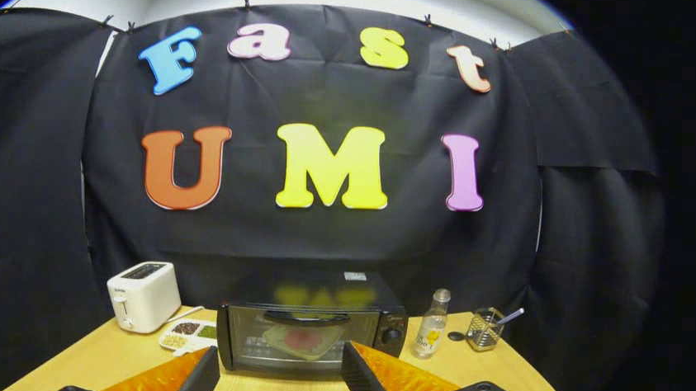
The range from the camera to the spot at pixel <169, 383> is 6 centimeters.
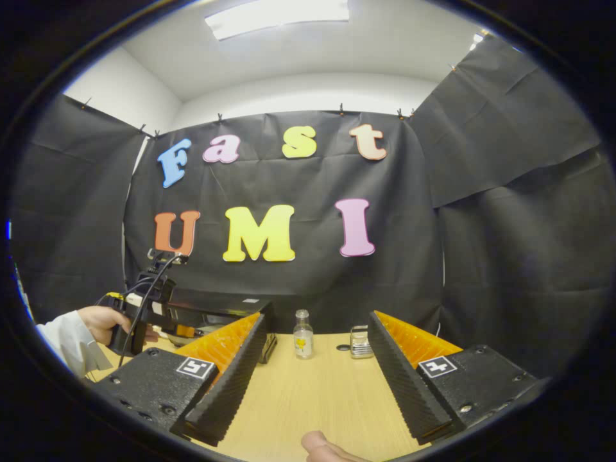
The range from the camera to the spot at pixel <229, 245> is 95 centimeters.
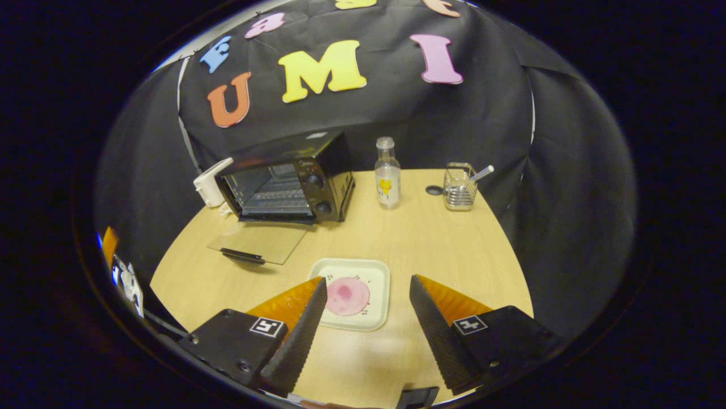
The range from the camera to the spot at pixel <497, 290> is 23 centimeters.
